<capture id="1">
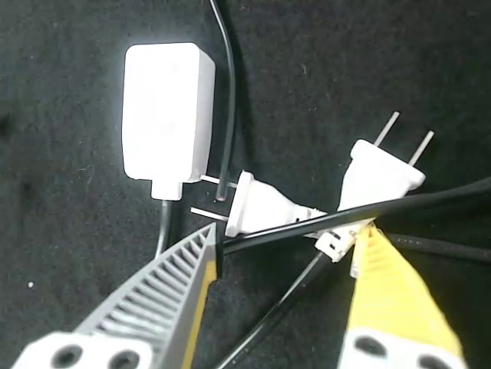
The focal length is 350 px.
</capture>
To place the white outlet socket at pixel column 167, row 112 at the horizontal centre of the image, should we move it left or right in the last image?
right

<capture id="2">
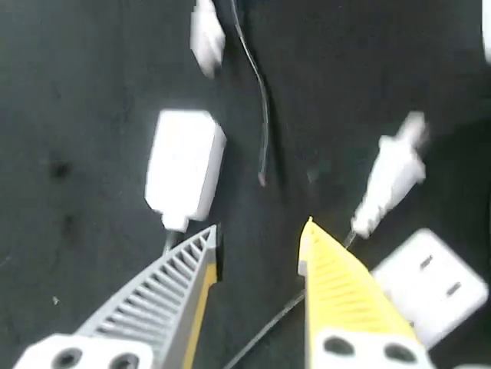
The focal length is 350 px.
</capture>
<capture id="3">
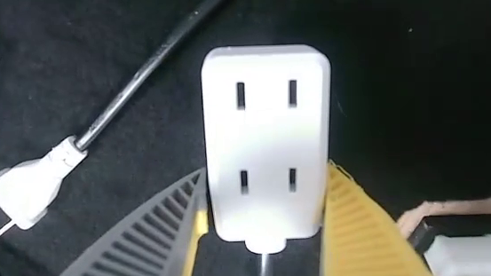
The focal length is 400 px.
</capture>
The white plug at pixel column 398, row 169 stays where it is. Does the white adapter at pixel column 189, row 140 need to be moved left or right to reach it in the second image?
right

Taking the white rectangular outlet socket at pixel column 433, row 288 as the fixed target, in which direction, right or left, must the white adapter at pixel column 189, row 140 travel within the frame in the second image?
right

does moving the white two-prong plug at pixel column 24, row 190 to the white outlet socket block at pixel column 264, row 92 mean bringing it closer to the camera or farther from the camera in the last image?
closer

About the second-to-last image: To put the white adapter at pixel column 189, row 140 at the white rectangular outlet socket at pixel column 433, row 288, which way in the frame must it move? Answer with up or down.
down

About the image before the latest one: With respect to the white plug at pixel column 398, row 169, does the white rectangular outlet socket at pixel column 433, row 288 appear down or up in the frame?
down

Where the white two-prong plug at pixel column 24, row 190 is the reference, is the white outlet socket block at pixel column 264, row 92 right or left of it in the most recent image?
right

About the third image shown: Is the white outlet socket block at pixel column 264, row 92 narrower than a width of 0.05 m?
yes

